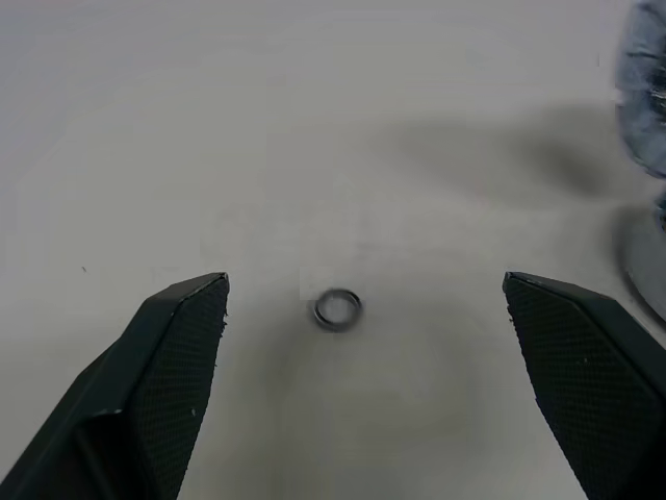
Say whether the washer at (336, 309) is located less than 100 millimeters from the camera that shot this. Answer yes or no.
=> no
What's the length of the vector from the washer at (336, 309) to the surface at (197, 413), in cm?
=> around 9.4 centimeters
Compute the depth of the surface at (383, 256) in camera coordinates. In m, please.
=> around 0.186 meters
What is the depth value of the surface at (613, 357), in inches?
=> around 2.5 inches
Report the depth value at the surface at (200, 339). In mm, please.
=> around 82 millimeters
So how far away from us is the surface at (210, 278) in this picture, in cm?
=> around 9.4 centimeters
